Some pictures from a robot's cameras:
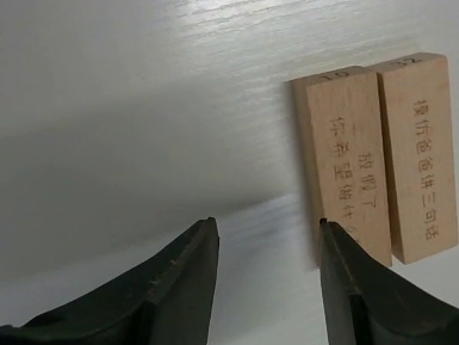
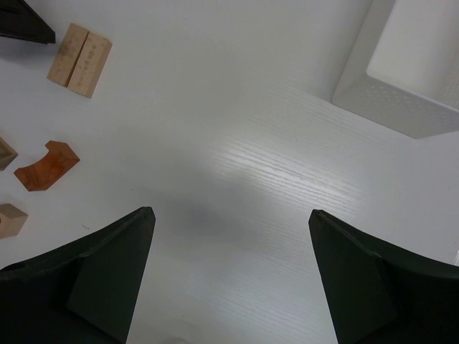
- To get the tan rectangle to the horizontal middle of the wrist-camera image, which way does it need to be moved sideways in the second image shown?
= right
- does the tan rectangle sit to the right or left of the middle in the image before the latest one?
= right
